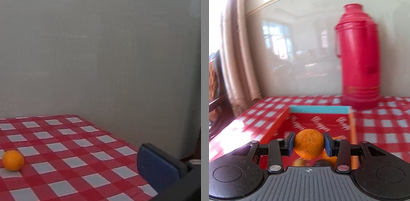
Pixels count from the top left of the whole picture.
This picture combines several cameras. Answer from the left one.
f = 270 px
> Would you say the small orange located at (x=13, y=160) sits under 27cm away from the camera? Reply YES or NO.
NO
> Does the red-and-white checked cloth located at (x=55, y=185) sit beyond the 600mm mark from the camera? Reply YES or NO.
NO
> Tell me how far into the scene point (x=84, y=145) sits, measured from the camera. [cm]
About 51.1cm from the camera.
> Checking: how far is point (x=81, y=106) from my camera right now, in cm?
Point (x=81, y=106) sits about 72.7cm away.
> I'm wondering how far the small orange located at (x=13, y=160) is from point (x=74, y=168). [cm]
Roughly 9.8cm.
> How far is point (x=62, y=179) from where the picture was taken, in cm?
It's roughly 38.3cm from the lens.
